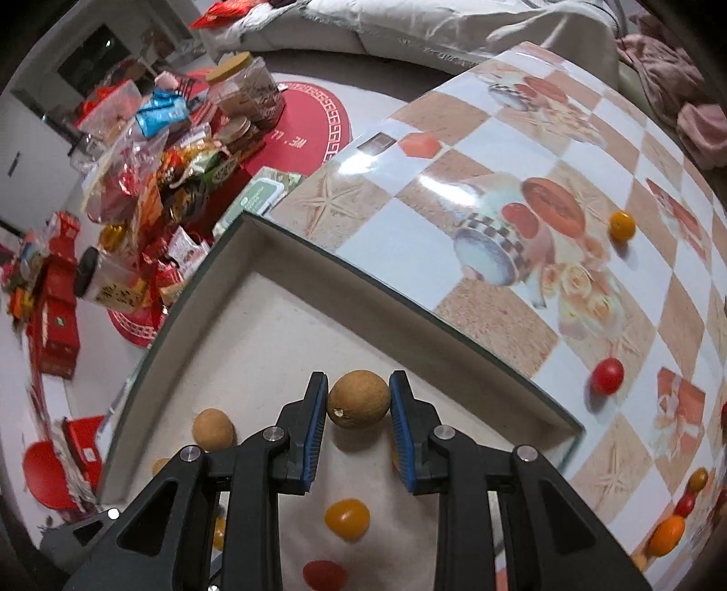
Distance, the rough brown longan @ [359, 399] to the tray @ [282, 328], in meters? Roughly is fine. Leave out the unit. 0.07
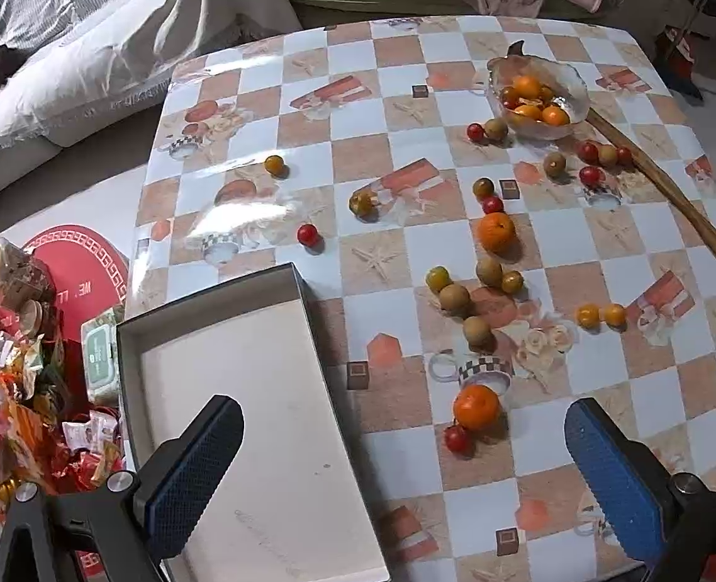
Distance, the tabletop @ [547, 479] to the spot at pixel [107, 164], in meters? Roughly is fine. Leave out the unit. 1.61
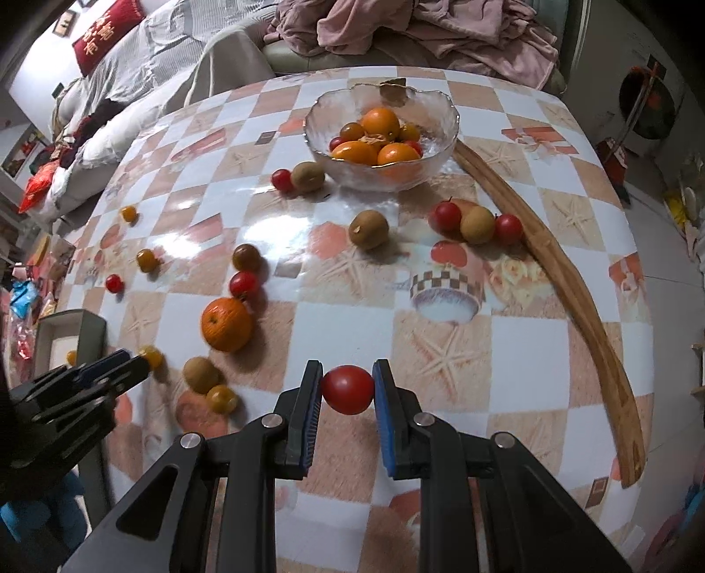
Distance, the red tomato @ [347, 389] to the spot at pixel [287, 382], in meters? Roughly is fine. Leave out the unit. 0.08
